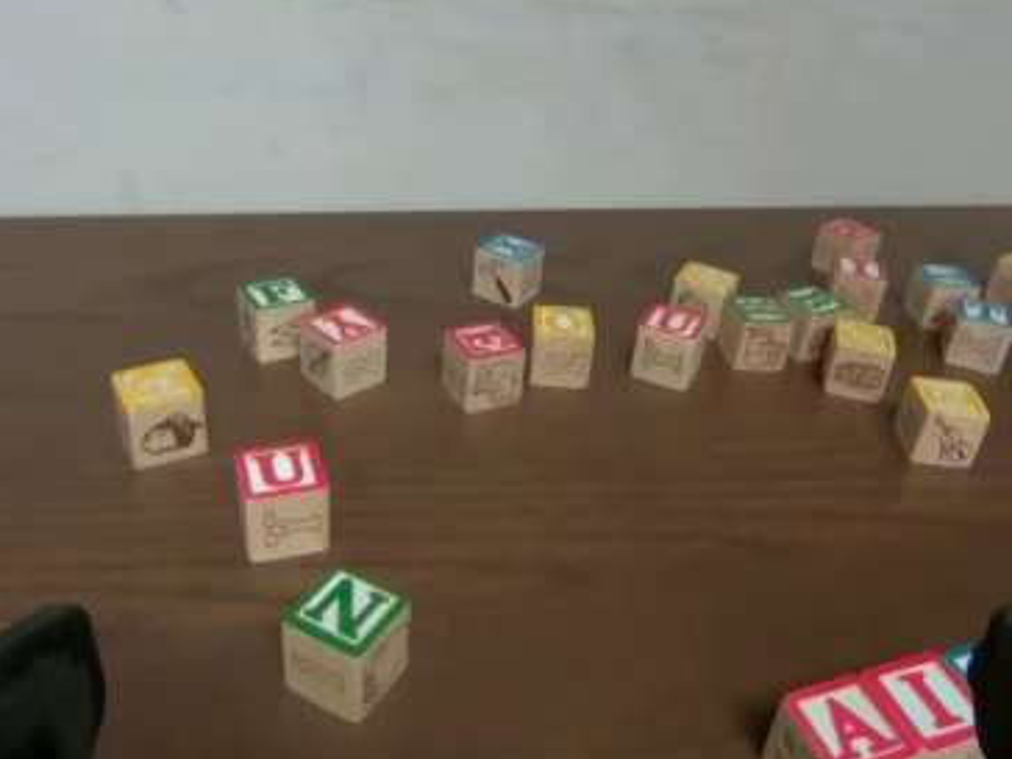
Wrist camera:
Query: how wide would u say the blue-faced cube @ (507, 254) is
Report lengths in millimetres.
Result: 40
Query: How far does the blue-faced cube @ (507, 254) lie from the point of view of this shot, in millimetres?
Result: 508
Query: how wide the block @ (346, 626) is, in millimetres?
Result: 41
